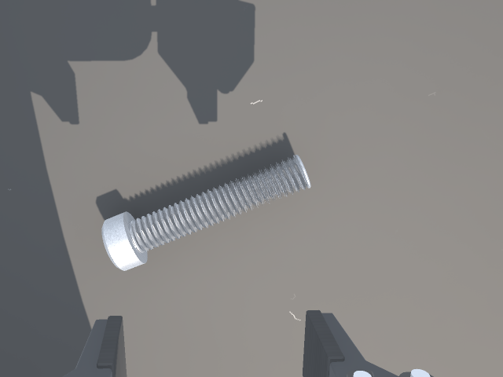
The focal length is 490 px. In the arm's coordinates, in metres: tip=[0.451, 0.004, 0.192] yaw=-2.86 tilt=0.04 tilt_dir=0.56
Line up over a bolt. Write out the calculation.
Bolt: pixel (196, 213)
Where the gripper would land: (207, 221)
Offset right in the picture ~ -0.006 m
Offset up in the picture ~ 0.008 m
Picture right, in the arm's axes = (cos(yaw), sin(yaw)) = (cos(-2.86), sin(-2.86)) = (-0.961, -0.278)
Picture up, in the arm's axes = (-sin(yaw), cos(yaw)) = (0.278, -0.961)
Move = offset right * picture right + offset up * picture up = -0.006 * (-0.961, -0.278) + 0.008 * (0.278, -0.961) = (0.008, -0.006) m
Target = tip + move = (0.451, 0.004) + (0.008, -0.006) = (0.459, -0.002) m
Distance to move = sqrt(0.008**2 + (-0.006)**2) = 0.010 m
Already lined up (within 0.02 m)? 0.010 < 0.02, so yes
